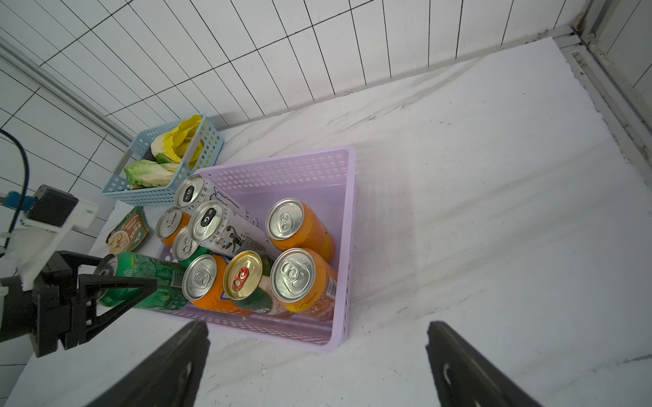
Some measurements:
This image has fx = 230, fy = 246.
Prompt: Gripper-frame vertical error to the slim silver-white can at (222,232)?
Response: Down 6.8 centimeters.

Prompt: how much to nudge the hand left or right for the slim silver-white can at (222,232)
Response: Left 11.8 centimeters.

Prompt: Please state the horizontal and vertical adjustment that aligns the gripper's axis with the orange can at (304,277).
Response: Left 1.5 centimeters, down 8.4 centimeters.

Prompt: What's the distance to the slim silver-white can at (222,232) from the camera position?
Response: About 28.2 centimeters.

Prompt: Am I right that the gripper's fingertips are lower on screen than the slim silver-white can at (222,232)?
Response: Yes.

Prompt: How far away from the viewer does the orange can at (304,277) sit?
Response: About 24.0 centimeters.

